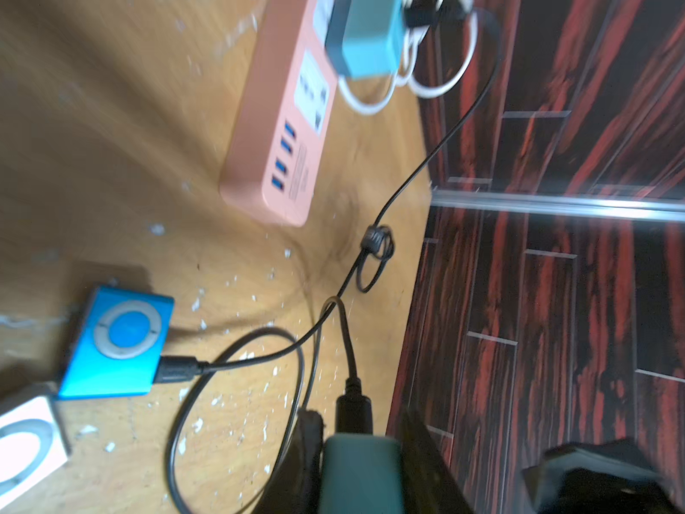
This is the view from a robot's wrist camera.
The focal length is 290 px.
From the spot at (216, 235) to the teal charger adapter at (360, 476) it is 14 centimetres.
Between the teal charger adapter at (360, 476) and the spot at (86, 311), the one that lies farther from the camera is the spot at (86, 311).
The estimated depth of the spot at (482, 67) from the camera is 47 centimetres.
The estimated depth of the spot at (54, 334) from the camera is 11 centimetres.
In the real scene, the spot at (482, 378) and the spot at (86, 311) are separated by 73 centimetres, point to point.
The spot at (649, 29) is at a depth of 36 centimetres.
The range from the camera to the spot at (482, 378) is 66 centimetres.
